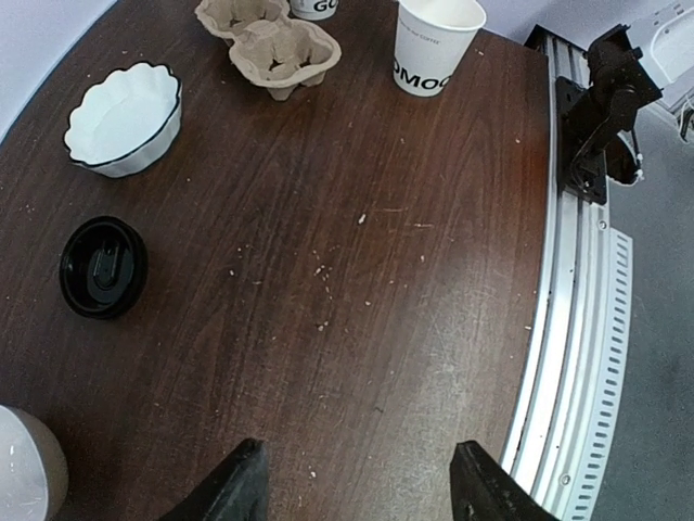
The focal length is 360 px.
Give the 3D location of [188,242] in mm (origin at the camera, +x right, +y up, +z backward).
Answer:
(-152, 26, -306)

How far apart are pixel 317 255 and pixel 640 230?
1.279 feet

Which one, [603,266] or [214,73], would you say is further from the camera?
[214,73]

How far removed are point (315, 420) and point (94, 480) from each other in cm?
22.0

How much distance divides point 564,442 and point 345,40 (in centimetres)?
51.1

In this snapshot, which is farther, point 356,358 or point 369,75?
point 369,75

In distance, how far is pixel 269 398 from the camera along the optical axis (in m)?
0.276

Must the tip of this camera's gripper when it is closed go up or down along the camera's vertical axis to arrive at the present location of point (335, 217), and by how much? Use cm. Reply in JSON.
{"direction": "up", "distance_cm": 10.1}

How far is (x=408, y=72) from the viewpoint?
1.134 ft

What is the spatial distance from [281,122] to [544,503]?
45.8 centimetres

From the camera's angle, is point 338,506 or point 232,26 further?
point 232,26

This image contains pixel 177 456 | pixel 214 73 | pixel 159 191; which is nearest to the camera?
pixel 177 456

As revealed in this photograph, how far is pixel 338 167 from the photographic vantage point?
341mm

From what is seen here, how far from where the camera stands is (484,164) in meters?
0.358

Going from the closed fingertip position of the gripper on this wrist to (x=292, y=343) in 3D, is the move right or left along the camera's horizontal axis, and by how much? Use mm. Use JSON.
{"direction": "left", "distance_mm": 54}

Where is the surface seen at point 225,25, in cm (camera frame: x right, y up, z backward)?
(-17.2, 32.0, -38.2)

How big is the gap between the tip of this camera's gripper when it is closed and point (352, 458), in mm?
201

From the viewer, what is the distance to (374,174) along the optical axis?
342 millimetres

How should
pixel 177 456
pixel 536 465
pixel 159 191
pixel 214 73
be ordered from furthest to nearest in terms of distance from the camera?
pixel 214 73, pixel 159 191, pixel 536 465, pixel 177 456

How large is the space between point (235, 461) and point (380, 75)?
41.3 cm

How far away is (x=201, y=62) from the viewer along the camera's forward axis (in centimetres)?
37.0

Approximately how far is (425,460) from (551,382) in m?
0.139

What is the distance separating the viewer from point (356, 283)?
1.016 feet

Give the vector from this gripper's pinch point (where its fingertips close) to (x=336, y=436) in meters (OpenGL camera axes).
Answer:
(-0.017, -0.080, -0.180)

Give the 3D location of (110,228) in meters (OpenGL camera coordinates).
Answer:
(-0.215, 0.037, -0.268)

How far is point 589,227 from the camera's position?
34.9cm

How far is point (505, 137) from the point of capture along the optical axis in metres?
0.373
